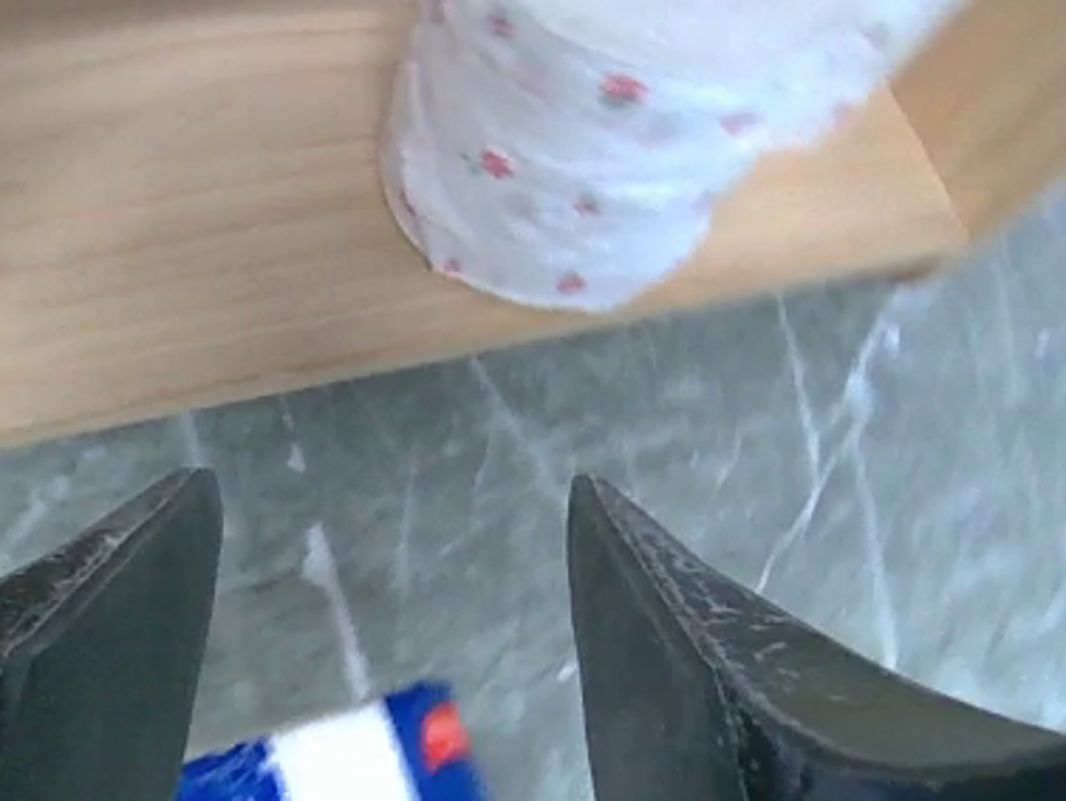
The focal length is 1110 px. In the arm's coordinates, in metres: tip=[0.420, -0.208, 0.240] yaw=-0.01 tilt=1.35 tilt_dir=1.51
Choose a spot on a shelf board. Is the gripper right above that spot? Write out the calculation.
Shelf board: pixel (120, 77)
Where the gripper would land: (289, 748)
Error right in the image ≈ -0.075 m
Error up in the image ≈ 0.193 m
Image right, in the arm's axes = (cos(yaw), sin(yaw)) = (cos(-0.01), sin(-0.01)) = (1.000, -0.010)
Image up, in the arm's axes = (-sin(yaw), cos(yaw)) = (0.010, 1.000)
Move = error right × image right + error up × image up = -0.075 × (1.000, -0.010) + 0.193 × (0.010, 1.000) = (-0.073, 0.194) m
Goal = tip + move = (0.420, -0.208) + (-0.073, 0.194) = (0.347, -0.014) m
Length of the move = √((-0.073)² + 0.194²) = 0.207 m
Lined up (within 0.02 m)? 0.207 ≥ 0.02, so no
